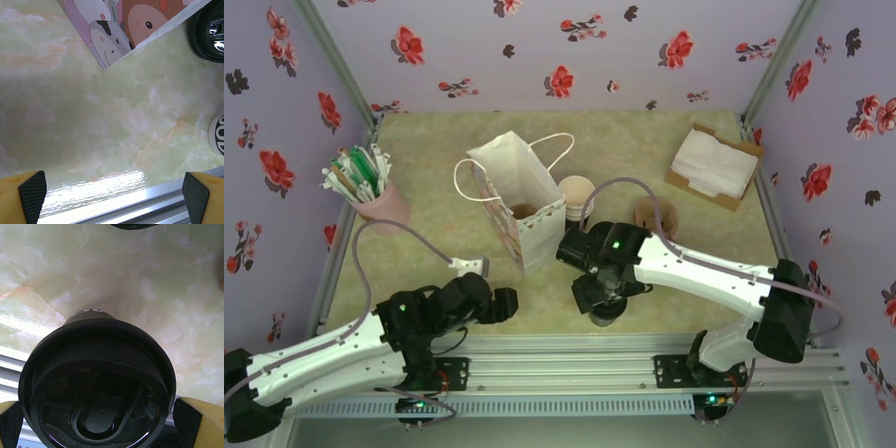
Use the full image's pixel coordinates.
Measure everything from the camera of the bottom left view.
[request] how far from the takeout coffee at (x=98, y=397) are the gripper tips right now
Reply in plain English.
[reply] Right now, the takeout coffee at (x=98, y=397) is 0.012 m from the gripper tips.
